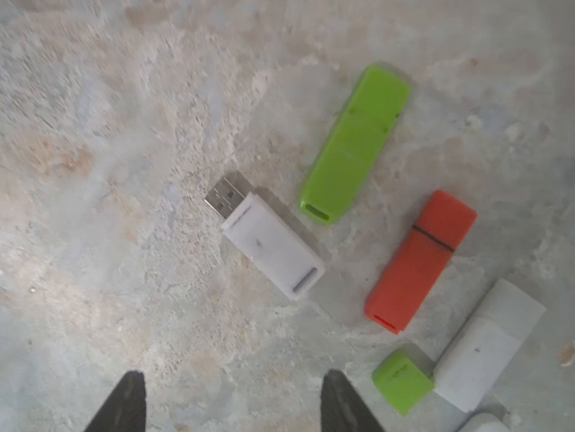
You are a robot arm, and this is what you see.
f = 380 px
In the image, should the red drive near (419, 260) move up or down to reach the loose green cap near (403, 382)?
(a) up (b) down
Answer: (b) down
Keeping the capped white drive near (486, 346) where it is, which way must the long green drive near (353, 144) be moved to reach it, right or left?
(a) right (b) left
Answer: (a) right
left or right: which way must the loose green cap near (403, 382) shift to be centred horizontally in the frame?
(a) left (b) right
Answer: (a) left
